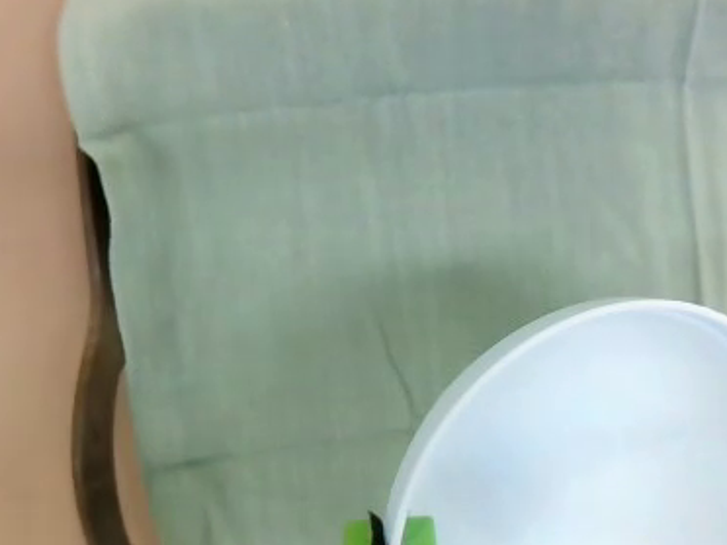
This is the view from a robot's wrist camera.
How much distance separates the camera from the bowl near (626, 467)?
16.6 cm.
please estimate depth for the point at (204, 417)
21.9 cm.
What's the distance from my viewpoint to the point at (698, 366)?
15.9 cm.
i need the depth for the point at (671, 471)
16.6 cm.
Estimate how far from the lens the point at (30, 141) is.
20.2 cm.
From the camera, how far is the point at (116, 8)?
20.1 cm.
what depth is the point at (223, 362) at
21.8 cm.
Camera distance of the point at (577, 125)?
23.0 cm.
